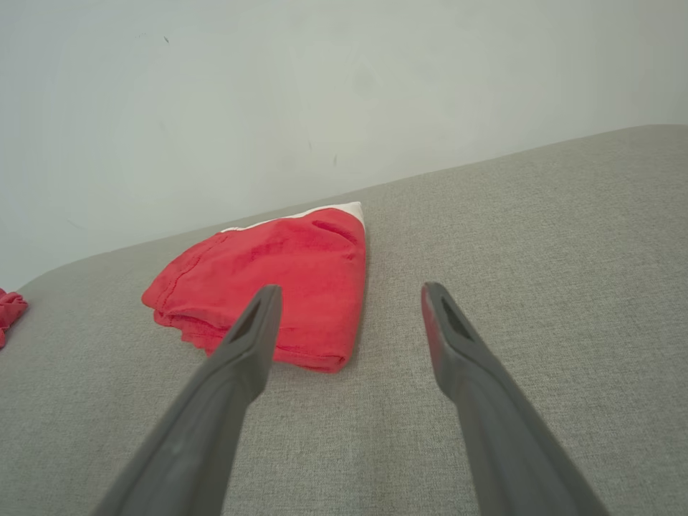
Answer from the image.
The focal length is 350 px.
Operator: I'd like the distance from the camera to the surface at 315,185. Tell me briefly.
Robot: Roughly 65 centimeters from the viewpoint.
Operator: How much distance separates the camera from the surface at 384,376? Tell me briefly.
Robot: Roughly 22 centimeters from the viewpoint.
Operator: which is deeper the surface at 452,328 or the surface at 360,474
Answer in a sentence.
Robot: That's the surface at 360,474.
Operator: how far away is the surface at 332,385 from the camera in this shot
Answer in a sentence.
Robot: That's 22 centimeters.
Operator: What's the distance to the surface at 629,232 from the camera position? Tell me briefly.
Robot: Estimated at 25 centimeters.
